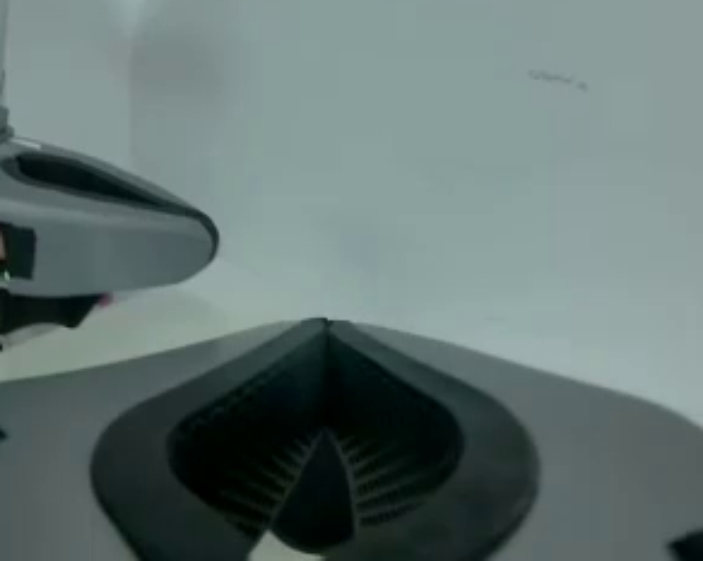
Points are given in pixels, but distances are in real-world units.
Q: What's the straight distance from pixel (504,92) over to pixel (318,155)? No need to be exact.
A: 20 centimeters
Q: Verify: pixel (318,155) has smaller depth from the camera than pixel (504,92).
A: No
Q: how about pixel (509,316), is it farther than 60 centimeters from the camera
A: No
Q: I wonder if pixel (169,148) is further away from the camera than pixel (314,210).
A: Yes
